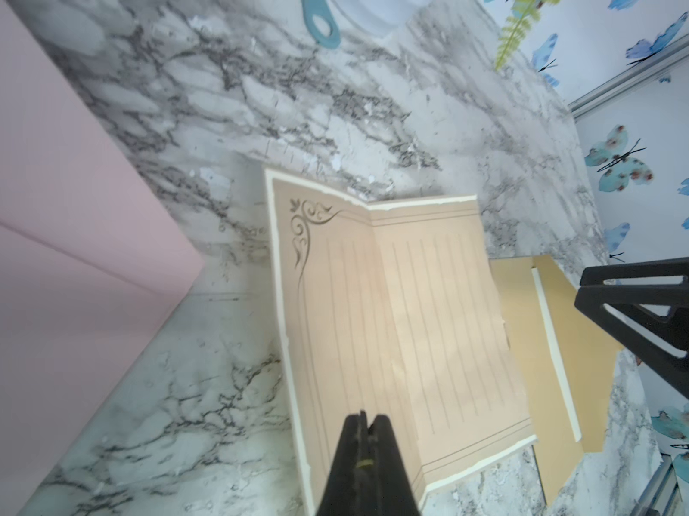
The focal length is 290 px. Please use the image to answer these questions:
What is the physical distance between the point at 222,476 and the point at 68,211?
0.115 metres

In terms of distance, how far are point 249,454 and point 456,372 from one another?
14.3 centimetres

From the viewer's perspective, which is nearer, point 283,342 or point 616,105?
point 283,342

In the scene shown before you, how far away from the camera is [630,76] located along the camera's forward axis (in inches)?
23.58

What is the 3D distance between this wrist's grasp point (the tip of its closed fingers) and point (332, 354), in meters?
0.059

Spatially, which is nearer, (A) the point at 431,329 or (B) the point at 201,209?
(B) the point at 201,209

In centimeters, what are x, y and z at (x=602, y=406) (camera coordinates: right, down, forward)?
(29.7, 16.1, 31.3)

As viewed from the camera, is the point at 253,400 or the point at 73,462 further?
the point at 253,400

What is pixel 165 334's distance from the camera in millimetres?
123

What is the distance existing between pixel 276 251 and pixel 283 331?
0.119 feet

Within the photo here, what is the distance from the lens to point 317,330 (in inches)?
5.86

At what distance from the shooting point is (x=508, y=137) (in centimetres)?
38.0

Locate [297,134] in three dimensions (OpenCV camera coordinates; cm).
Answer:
(-2.8, -7.1, 18.3)

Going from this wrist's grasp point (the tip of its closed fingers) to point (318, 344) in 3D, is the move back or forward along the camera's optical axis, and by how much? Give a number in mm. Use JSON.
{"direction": "forward", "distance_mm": 53}

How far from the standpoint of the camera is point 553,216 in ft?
1.376

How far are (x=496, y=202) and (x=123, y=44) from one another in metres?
0.327

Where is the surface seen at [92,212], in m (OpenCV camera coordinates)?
(-0.097, -0.017, 0.119)

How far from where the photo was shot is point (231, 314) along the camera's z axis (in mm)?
138

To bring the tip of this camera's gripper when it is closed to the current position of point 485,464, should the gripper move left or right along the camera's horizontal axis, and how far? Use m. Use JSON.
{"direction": "right", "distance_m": 0.096}

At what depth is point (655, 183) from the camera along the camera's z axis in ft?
1.871

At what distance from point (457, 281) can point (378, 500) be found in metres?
0.183

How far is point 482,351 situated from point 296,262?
6.35 inches

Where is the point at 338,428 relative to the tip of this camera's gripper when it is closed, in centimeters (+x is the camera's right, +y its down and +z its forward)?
(-0.8, 2.7, 4.8)

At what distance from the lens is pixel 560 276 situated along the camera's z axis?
34.4 cm

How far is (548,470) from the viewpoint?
0.262 meters

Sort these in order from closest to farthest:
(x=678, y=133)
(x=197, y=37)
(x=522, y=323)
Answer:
(x=197, y=37) → (x=522, y=323) → (x=678, y=133)

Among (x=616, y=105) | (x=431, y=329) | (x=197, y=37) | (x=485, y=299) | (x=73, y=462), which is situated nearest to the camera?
(x=73, y=462)
